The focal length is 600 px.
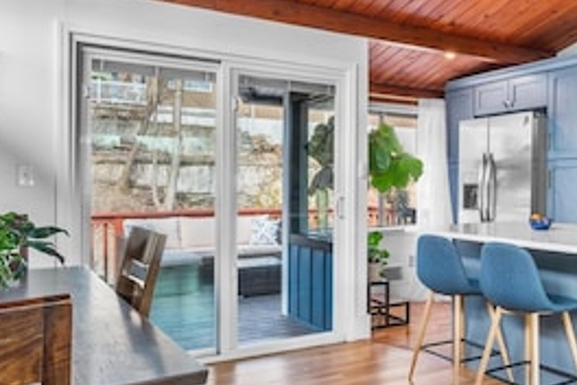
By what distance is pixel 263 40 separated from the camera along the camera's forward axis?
13.3ft

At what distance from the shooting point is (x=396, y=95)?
18.5ft

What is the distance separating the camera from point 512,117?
480 cm

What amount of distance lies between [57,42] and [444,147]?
3569mm

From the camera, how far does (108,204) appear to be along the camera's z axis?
380cm

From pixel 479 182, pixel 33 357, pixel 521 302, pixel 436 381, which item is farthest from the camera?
pixel 479 182

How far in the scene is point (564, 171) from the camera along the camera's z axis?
4.45 m

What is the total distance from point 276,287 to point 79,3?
2200 millimetres

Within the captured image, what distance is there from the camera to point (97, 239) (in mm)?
3782

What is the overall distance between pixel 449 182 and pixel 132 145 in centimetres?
313

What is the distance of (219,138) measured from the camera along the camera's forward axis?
13.1ft

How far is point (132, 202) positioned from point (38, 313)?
10.0ft

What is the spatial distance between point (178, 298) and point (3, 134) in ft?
4.58

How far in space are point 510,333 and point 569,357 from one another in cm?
42

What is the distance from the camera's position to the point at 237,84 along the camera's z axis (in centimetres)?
400

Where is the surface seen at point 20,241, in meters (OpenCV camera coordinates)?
(-0.76, 0.14, 1.93)

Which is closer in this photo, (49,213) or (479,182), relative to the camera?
(49,213)

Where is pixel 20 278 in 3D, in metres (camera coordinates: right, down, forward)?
(-0.93, 0.31, 2.35)

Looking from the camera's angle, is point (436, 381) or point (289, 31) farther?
point (289, 31)

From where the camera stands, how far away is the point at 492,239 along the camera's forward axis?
9.22 ft

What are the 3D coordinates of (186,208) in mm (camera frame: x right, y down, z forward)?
(-609, 101, 3985)

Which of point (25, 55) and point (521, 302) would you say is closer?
point (521, 302)

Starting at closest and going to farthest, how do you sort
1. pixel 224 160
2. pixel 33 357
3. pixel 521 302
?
1. pixel 33 357
2. pixel 521 302
3. pixel 224 160
